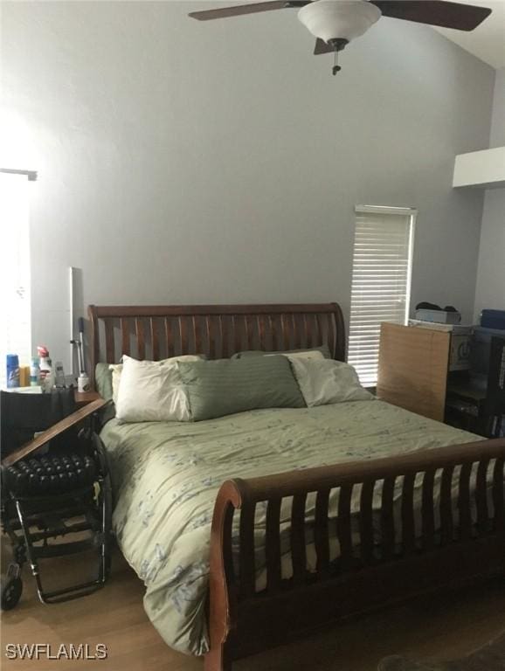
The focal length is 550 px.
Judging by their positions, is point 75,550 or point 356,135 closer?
point 75,550

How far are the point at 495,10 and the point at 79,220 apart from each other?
2.92 metres

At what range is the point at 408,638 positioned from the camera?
7.07 feet

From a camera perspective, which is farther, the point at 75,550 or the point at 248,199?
the point at 248,199

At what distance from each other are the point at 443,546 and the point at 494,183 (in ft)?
9.61

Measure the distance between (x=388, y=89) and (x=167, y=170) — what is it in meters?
1.78

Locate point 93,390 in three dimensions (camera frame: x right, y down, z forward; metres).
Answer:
(-0.92, 0.32, 3.20)

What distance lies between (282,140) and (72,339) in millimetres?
1864

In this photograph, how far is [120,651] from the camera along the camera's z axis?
2031 mm

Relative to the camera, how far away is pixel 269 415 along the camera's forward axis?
301 cm

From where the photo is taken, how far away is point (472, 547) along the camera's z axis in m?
2.23

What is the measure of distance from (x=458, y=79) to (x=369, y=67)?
0.84 m

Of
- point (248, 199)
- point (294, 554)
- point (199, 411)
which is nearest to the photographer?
point (294, 554)

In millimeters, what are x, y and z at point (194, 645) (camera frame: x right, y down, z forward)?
(-188, 1005, 1797)

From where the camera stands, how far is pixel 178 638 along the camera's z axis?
1796 mm

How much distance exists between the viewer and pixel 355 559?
2.02 metres

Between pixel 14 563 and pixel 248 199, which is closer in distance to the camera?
pixel 14 563

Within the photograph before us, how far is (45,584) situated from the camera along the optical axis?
2447 millimetres

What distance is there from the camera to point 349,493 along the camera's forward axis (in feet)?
6.27

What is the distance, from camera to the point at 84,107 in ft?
10.1

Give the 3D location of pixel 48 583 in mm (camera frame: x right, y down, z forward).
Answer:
(-904, 1098, 2455)

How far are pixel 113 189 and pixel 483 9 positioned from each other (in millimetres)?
2072

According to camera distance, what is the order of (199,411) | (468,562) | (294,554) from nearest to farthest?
(294,554), (468,562), (199,411)
